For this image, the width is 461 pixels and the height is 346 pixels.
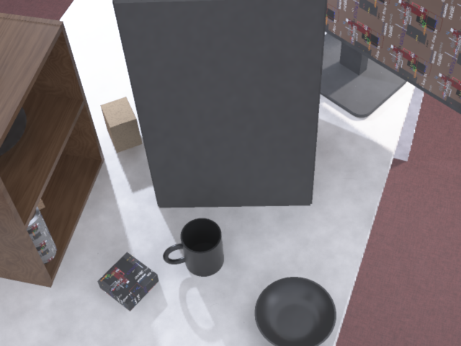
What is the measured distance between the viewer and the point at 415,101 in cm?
202.0

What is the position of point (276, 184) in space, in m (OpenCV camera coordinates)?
(0.085, 0.020, 1.352)

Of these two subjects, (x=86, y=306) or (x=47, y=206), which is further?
(x=47, y=206)

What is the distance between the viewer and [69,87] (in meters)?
1.319

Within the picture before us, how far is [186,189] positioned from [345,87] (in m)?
0.435

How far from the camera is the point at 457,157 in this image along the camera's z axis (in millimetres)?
2227

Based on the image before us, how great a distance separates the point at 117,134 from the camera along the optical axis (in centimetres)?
146.2

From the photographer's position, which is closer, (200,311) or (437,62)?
(200,311)

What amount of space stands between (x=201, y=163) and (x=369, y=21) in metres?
0.446

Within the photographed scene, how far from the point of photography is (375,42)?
57.72 inches

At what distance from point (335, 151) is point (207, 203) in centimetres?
28.2

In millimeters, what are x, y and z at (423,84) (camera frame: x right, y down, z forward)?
(375, -171, 1438)

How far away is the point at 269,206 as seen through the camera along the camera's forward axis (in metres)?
1.410

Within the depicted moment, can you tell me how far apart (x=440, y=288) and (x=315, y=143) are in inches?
35.34

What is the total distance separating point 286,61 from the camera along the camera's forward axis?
3.612ft

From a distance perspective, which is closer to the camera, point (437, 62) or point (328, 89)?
point (437, 62)

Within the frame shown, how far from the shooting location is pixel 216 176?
1336 mm
